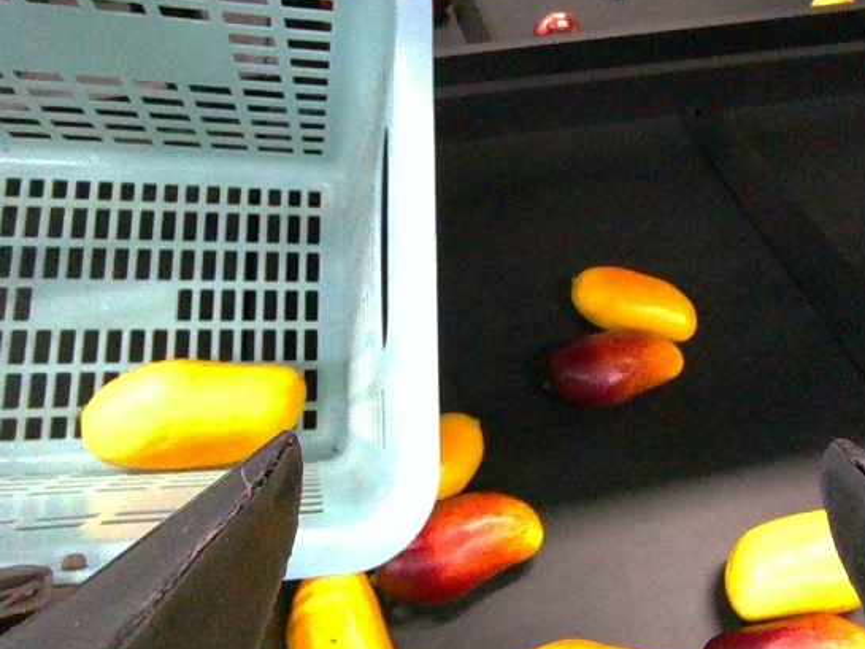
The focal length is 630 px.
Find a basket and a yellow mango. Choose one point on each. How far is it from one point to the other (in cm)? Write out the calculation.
Basket: at (216, 91), depth ≈ 37.7 cm
Yellow mango: at (175, 413), depth ≈ 35.7 cm
Difference across the image ≈ 19.1 cm
Depth difference = 37.7 - 35.7 = 2.0 cm
Straight-line distance = sqrt(difference across the image^2 + depth difference^2) = sqrt(19.1^2 + 2.0^2) = 19.2 cm
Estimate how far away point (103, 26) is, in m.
0.323
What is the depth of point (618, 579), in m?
0.459
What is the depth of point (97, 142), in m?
0.411
